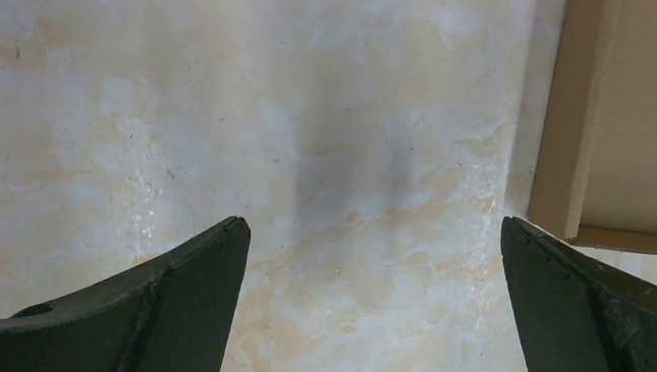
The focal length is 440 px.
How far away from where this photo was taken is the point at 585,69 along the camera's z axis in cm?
16.8

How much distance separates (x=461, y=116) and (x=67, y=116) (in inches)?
6.56

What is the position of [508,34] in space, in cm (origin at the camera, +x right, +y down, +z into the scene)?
(8.1, -6.8, 18.7)

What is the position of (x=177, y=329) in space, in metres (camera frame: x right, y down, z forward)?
(-0.033, 0.031, 0.101)

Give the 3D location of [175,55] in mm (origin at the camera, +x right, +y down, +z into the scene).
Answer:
(-62, -54, 186)

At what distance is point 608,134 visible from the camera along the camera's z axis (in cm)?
19.3

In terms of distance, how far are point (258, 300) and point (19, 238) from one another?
0.336 feet

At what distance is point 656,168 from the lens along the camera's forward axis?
0.197m

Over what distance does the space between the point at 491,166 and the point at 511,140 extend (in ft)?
0.050

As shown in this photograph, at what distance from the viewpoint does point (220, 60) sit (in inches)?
7.35

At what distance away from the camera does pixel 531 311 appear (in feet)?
0.380

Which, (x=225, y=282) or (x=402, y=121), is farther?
(x=402, y=121)

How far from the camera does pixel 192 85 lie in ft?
0.618

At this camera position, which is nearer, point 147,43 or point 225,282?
point 225,282

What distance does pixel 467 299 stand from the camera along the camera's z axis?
208mm

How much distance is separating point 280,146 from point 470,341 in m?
0.131

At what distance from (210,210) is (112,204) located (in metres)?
0.040

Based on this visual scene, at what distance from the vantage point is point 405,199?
0.652ft

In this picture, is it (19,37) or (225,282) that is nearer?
(225,282)

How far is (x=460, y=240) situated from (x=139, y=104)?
0.153 meters

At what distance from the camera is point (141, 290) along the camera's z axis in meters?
0.089
